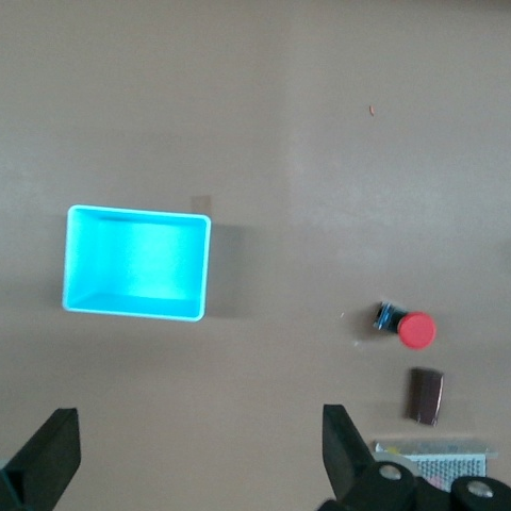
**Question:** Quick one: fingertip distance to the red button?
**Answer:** 32.2 cm

